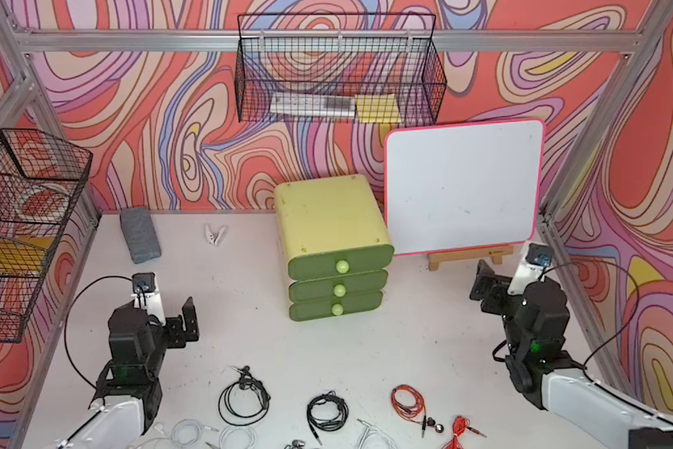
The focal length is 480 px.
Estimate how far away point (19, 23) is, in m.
0.885
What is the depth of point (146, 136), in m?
1.096
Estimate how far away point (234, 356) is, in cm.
97.9
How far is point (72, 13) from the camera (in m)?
0.883
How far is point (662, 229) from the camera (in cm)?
87.5
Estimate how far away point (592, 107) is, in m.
1.033
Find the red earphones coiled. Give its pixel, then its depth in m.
(409, 404), 0.909 m
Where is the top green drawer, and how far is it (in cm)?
(380, 257), 87.5 cm
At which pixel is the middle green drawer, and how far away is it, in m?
(365, 282), 0.934 m
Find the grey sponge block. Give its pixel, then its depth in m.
(139, 227), 1.161 m
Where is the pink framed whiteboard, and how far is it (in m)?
(448, 186), 1.022 m
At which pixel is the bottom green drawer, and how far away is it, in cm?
(354, 304), 100.5 cm
